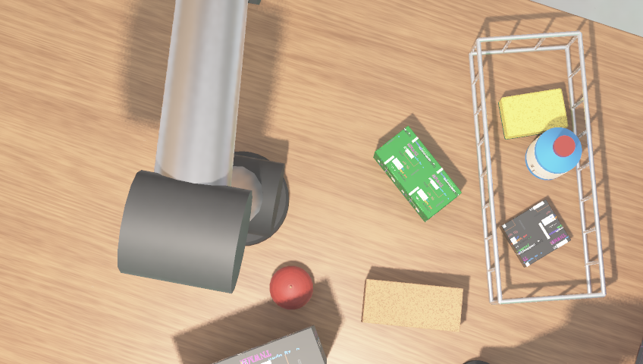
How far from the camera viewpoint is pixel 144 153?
1.875m

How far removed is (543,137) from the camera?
1.767 m

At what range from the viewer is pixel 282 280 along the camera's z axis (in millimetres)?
1794

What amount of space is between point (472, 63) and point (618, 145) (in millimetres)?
258

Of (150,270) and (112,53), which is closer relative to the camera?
(150,270)

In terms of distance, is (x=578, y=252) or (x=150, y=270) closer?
(x=150, y=270)

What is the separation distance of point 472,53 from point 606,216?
324 mm

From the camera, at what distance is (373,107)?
1.880m

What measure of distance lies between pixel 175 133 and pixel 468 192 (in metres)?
0.702

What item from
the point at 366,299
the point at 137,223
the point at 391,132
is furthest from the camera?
the point at 391,132

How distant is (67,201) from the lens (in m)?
1.867

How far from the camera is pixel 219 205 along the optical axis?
1223mm

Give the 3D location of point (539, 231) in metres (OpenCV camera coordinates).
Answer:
(0.329, 0.075, 1.831)

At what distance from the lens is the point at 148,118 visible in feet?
6.170

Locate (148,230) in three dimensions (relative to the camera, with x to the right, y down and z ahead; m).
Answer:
(-0.172, 0.048, 1.212)

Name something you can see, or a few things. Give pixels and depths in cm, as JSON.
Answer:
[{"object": "sponge", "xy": [532, 113], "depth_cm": 183.9}, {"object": "bottle", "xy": [553, 153], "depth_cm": 174.6}]

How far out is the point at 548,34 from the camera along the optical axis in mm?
1786

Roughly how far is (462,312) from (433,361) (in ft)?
0.281
